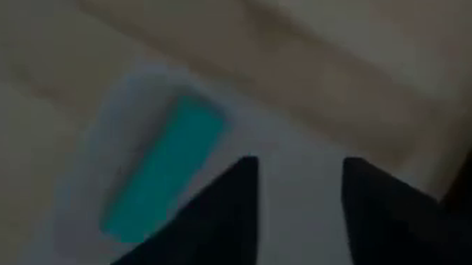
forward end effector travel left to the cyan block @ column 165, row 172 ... 10 cm
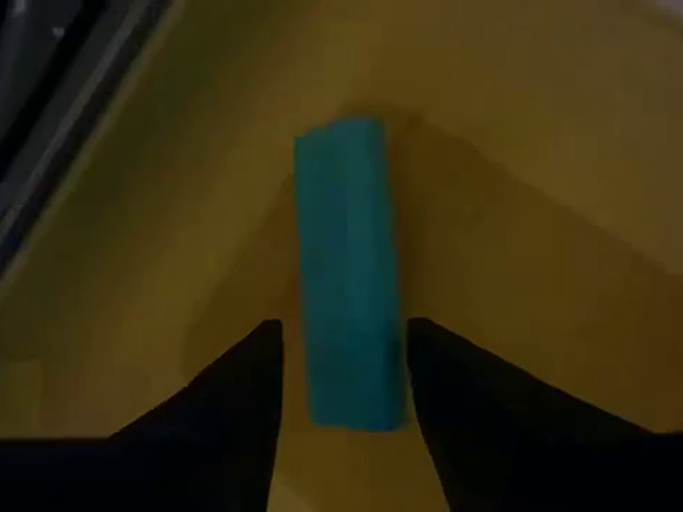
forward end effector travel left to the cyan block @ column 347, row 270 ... 1 cm
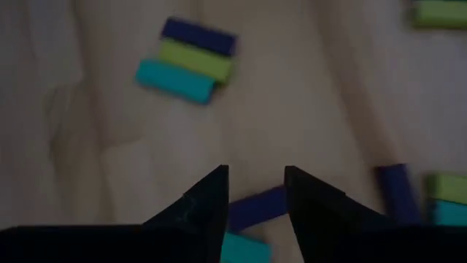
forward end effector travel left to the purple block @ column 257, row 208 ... 8 cm
